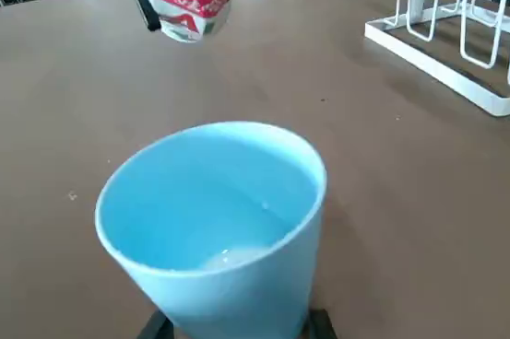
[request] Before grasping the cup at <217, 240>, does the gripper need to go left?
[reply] Yes.
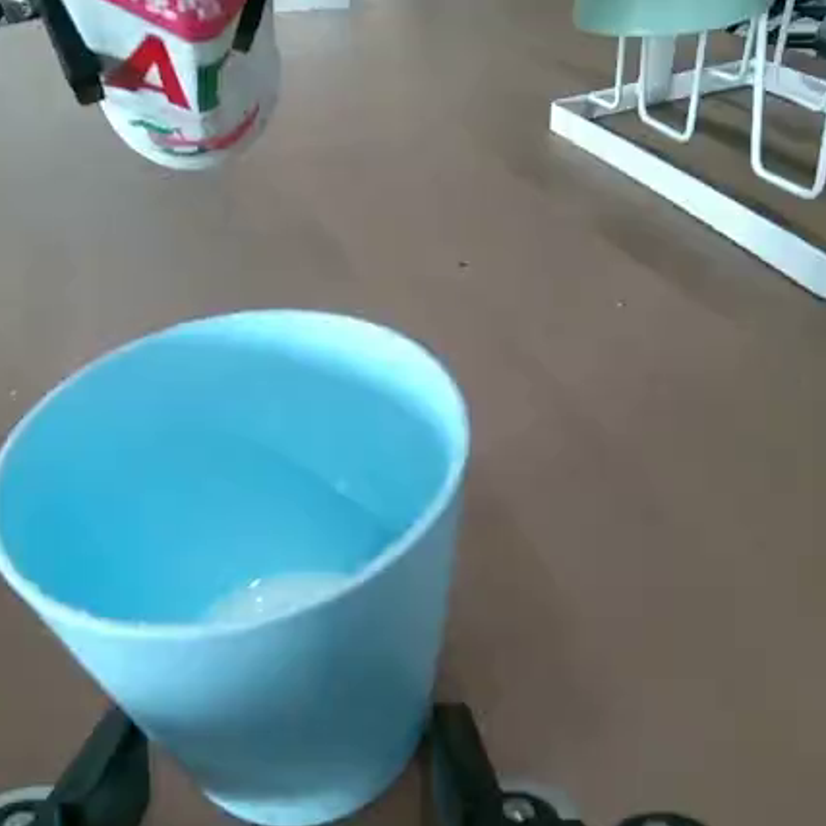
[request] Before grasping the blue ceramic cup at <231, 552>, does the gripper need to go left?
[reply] Yes.
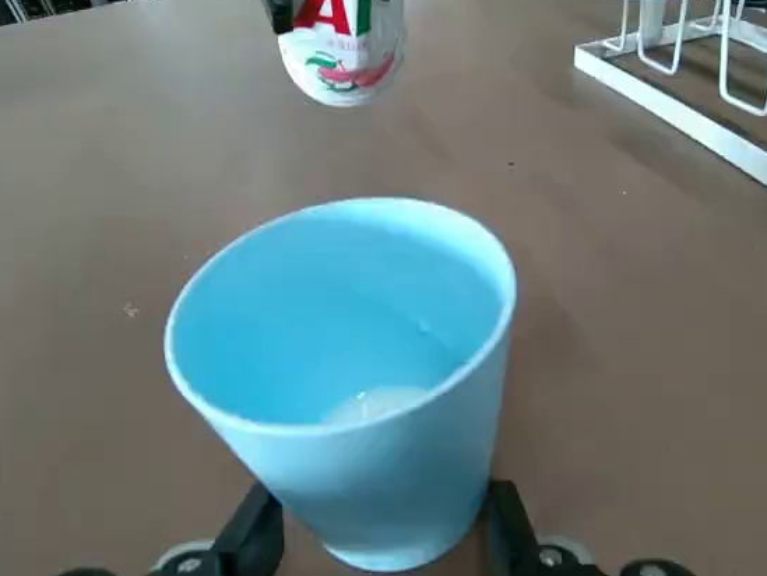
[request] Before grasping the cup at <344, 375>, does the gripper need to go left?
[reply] Yes.
